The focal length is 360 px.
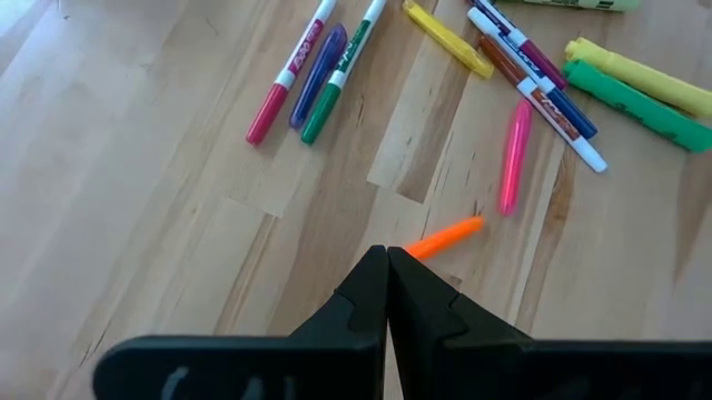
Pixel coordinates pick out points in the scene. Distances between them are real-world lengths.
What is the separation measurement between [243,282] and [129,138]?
130 millimetres

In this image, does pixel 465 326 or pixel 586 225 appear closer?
pixel 465 326

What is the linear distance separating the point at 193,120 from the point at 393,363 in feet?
0.716

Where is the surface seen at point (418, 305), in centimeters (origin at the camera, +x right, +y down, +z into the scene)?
(1.2, 2.0, 7.1)

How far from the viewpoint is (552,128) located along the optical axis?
0.908ft

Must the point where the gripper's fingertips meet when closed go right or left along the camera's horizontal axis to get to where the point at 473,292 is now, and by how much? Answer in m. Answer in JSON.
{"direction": "right", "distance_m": 0.069}

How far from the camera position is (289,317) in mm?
237

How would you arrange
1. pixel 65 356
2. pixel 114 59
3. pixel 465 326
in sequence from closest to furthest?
pixel 465 326, pixel 65 356, pixel 114 59

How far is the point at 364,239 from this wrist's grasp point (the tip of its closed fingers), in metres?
0.141

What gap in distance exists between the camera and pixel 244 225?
0.246 m

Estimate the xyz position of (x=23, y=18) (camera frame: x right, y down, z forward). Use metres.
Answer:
(-0.244, -0.135, 0.261)

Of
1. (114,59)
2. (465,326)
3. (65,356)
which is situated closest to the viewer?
(465,326)

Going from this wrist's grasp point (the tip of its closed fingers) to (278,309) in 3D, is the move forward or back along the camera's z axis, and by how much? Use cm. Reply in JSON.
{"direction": "forward", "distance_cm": 12.8}

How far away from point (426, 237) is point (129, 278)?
7.89 inches

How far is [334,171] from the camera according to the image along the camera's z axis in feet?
0.845

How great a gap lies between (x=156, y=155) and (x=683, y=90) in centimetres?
39.5

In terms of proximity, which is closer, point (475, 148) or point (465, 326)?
point (465, 326)

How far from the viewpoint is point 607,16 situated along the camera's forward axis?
300 mm

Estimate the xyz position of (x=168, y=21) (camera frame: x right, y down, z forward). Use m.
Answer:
(-0.144, -0.138, 0.269)

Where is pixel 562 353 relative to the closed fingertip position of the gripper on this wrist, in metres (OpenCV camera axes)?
(0.010, -0.004, -0.075)

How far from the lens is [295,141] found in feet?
0.850

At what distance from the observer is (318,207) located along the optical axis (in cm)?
25.2

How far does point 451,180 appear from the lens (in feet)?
0.862

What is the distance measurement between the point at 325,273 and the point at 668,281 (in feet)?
0.819

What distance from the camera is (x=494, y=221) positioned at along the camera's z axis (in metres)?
0.260

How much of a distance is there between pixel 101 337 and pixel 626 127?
40.6 cm
